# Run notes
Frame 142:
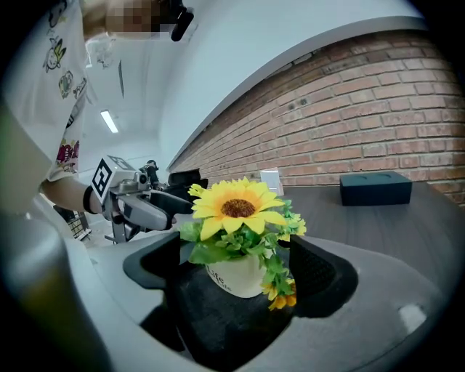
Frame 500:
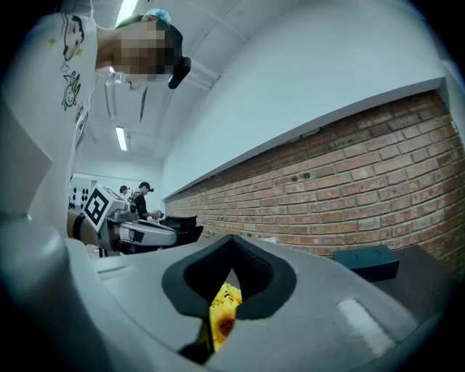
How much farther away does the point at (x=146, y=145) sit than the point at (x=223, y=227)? approximately 175.1 centimeters
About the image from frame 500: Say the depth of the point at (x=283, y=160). approximately 63.7 centimeters
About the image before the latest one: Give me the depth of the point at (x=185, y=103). approximately 108.4 centimeters
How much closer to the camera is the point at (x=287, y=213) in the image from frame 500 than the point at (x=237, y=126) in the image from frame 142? 20.5 centimeters
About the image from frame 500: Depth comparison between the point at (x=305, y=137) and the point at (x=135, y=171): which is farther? the point at (x=135, y=171)
